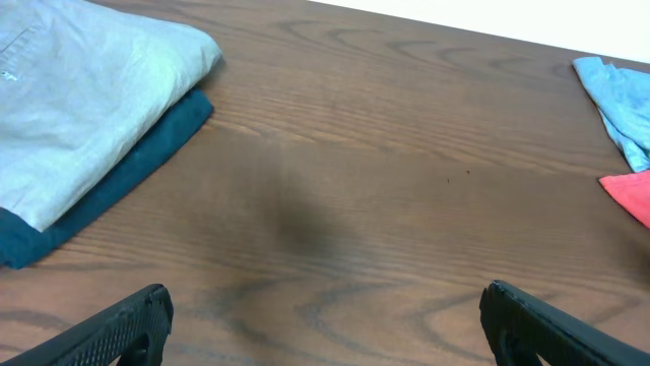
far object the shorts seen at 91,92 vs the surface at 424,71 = surface at 424,71
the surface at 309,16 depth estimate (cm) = 59.4
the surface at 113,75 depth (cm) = 35.1
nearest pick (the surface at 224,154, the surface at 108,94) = surface at 108,94
